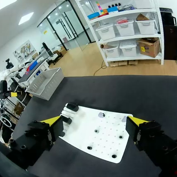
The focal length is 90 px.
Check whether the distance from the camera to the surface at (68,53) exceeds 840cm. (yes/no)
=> No.
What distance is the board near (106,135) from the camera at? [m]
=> 0.236m.
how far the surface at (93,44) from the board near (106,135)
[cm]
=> I'd say 345.4cm.
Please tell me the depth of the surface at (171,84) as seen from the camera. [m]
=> Close to 0.222m.
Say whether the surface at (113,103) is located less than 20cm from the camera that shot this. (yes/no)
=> No.
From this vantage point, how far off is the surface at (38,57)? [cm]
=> About 390.8cm.
